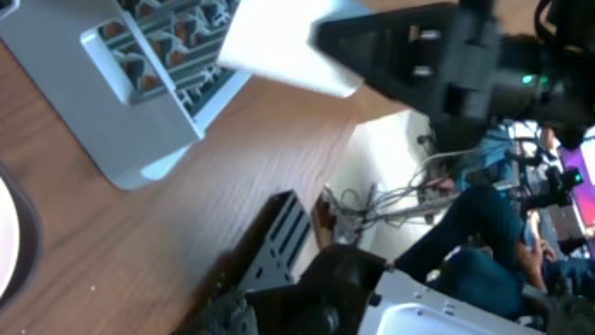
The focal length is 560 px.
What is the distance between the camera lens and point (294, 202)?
28.23 inches

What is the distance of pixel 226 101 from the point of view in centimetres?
61.9

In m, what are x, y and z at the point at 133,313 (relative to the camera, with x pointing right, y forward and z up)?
(-0.129, 0.494, -0.117)

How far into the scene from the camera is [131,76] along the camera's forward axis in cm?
45.3

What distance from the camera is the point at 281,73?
331mm

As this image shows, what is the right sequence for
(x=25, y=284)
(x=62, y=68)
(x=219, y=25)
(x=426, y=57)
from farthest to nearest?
(x=219, y=25) > (x=62, y=68) > (x=25, y=284) > (x=426, y=57)

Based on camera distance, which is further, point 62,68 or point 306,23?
point 62,68

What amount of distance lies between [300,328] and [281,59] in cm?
25.6

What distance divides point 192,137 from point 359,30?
0.193 m

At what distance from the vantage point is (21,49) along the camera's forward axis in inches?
17.77

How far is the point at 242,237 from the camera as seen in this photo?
63.9cm

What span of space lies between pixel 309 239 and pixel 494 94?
0.459m

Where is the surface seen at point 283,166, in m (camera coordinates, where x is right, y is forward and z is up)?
(-0.015, 0.750, 0.002)

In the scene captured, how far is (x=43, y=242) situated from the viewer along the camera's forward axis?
441 mm

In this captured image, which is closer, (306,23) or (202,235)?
(306,23)

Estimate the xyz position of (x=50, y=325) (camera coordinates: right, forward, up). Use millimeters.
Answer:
(-167, 433, -108)

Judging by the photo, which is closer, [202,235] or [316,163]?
[202,235]

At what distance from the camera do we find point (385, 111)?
1008mm

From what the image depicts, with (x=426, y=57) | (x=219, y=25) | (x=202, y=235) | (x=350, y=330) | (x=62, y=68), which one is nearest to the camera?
(x=426, y=57)

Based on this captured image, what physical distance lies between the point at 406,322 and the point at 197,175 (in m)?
0.259

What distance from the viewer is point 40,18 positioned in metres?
0.433

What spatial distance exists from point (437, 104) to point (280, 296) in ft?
0.863

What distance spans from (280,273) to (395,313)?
19.8 cm
